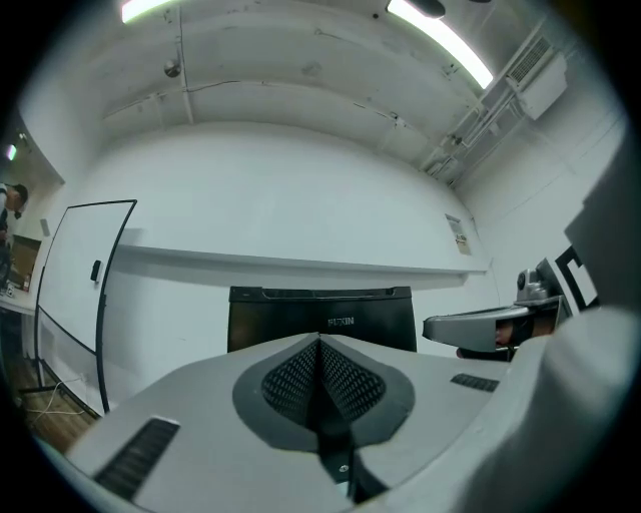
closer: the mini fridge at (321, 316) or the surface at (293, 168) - the mini fridge at (321, 316)
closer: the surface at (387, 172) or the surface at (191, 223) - the surface at (191, 223)
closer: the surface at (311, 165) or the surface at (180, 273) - the surface at (180, 273)
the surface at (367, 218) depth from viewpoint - 41.4 in
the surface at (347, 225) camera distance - 38.4 in
